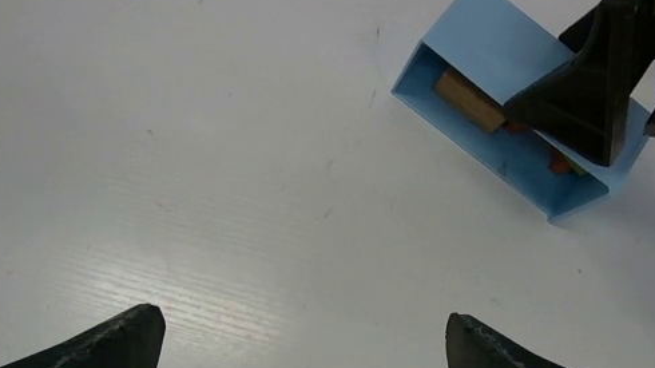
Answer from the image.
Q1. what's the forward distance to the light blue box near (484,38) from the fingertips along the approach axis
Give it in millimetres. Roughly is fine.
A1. approx. 254 mm

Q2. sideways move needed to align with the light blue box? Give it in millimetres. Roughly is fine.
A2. 112 mm right

